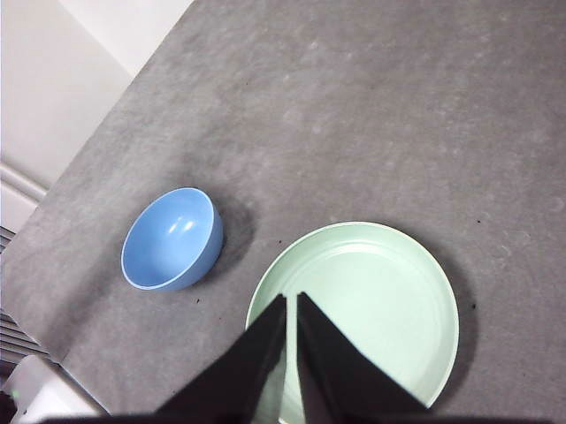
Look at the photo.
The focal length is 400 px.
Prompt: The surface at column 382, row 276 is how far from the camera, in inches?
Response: 15.3 inches

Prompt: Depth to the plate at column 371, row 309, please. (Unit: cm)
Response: 37.8 centimeters

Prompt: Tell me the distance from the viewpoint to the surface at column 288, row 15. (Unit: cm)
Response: 72.0 centimeters

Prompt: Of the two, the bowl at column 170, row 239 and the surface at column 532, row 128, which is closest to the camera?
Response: the surface at column 532, row 128

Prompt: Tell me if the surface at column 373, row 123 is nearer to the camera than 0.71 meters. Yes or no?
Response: yes

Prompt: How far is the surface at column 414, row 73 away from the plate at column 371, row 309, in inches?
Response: 12.3 inches

